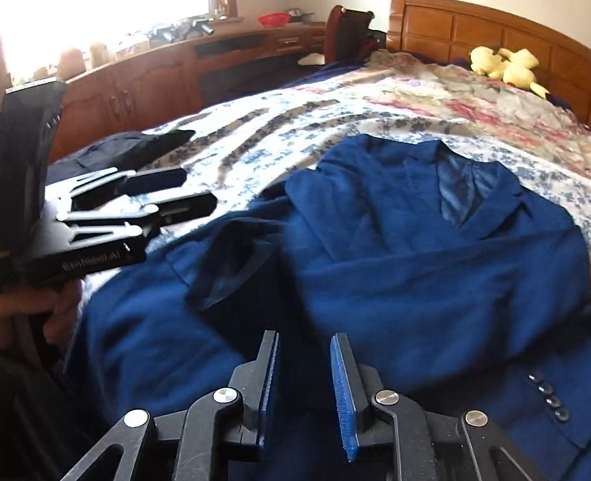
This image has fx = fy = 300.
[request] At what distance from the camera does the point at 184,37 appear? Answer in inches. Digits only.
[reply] 46.6
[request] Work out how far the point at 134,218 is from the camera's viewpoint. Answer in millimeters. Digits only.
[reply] 151
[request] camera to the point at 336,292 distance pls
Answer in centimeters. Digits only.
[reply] 24.3
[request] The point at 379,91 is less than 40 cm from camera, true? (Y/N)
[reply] N
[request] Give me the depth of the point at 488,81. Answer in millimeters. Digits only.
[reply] 1090
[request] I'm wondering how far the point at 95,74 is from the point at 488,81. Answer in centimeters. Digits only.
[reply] 172.8
